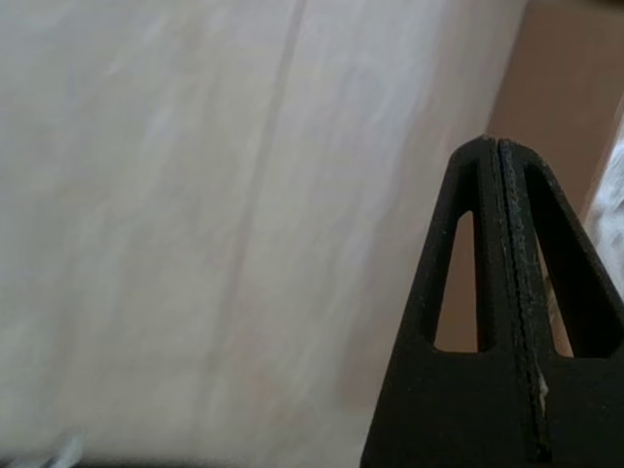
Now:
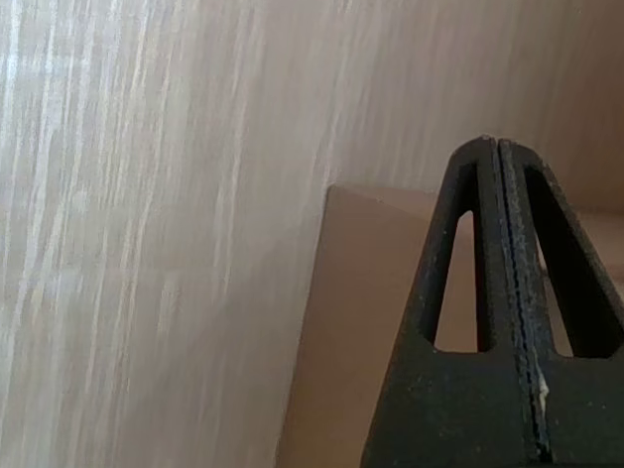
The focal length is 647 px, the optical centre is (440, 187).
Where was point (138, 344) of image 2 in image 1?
[485, 77]
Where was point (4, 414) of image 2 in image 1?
[441, 89]
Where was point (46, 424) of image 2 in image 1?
[452, 99]
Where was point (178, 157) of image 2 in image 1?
[510, 2]
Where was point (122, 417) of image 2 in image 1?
[475, 107]
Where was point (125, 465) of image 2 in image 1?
[473, 128]
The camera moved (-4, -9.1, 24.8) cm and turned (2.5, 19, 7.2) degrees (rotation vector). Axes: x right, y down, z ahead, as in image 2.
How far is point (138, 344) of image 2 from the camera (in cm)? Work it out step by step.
In image 1: (485, 77)
Lens distortion: small
With the camera's turn undone = (485, 77) rotated by (-2.5, -19, -7.2) degrees = (254, 112)
Shift in y = 112 − 344 = -232 px
Pixels from centre = 112 − 187 = -75 px
Depth = (focal length × move down − pixels from centre × move ahead) ÷ shift = (647 × (-9.1) − (-75) × 24.8) ÷ (-232) = (-5887.7 − (-1860)) ÷ (-232) = -4027.7 ÷ (-232) = 17.4 cm
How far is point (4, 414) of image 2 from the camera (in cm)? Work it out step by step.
In image 1: (441, 89)
Lens distortion: small
With the camera's turn undone = (441, 89) rotated by (-2.5, -19, -7.2) degrees = (208, 128)
Shift in y = 128 − 414 = -286 px
Pixels from centre = 128 − 187 = -59 px
Depth = (focal length × move down − pixels from centre × move ahead) ÷ shift = (647 × (-9.1) − (-59) × 24.8) ÷ (-286) = (-5887.7 − (-1463.2)) ÷ (-286) = -4424.5 ÷ (-286) = 15.5 cm
